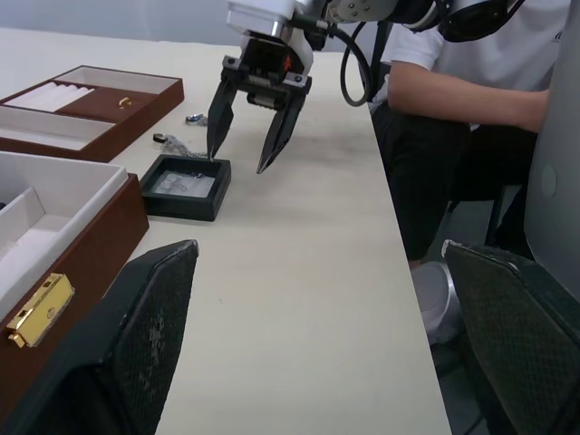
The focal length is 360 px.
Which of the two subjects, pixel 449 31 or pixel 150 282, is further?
pixel 449 31

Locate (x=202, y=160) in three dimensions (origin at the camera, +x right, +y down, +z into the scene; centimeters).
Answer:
(-8.2, -5.1, 33.2)

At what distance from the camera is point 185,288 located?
0.09 meters

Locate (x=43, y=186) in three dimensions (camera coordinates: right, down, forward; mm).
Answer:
(-183, -22, 262)

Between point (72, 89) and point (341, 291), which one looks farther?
point (72, 89)

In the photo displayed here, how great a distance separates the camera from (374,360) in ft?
0.66

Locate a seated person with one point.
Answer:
(471, 82)

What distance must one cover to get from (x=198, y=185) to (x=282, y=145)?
3.37 inches

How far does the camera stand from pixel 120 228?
240 millimetres

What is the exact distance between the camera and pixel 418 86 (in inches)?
27.22

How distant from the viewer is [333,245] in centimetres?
27.6

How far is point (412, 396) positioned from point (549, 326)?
0.15 meters

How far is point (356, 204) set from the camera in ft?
1.04

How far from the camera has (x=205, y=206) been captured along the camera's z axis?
28.8 cm

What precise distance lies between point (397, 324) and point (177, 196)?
0.19 meters

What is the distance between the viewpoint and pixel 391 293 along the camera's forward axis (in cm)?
24.2

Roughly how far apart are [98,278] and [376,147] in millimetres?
309

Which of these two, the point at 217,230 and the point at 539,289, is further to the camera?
the point at 217,230
